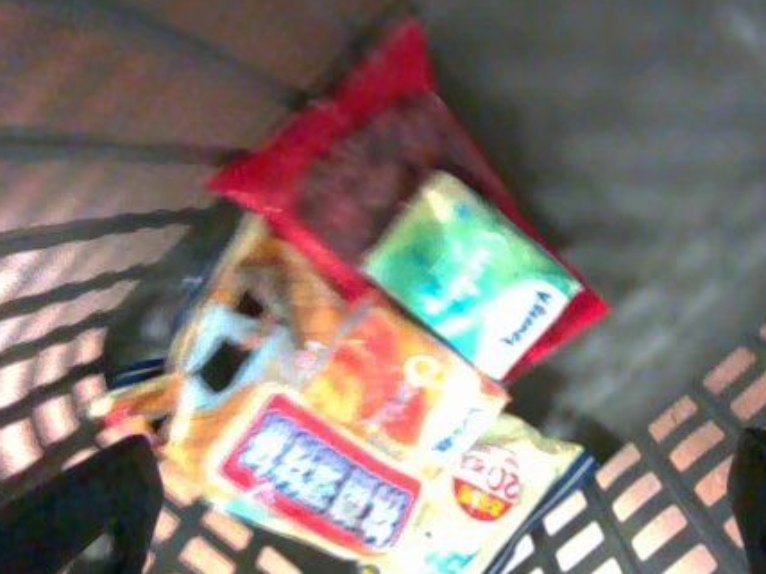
- If the red snack packet near (x=330, y=179) slid into the translucent teal packet near (x=473, y=278), which way would the translucent teal packet near (x=473, y=278) get knocked from the camera's view, right or left?
- Right.
- From the camera's view, is the claim 'the red snack packet near (x=330, y=179) is not right of the translucent teal packet near (x=473, y=278)' mistaken?
- No.
- Were the photo printed and hung upside down on a wall, which of the red snack packet near (x=330, y=179) or the translucent teal packet near (x=473, y=278) would be seen nearer the floor?
- The red snack packet.
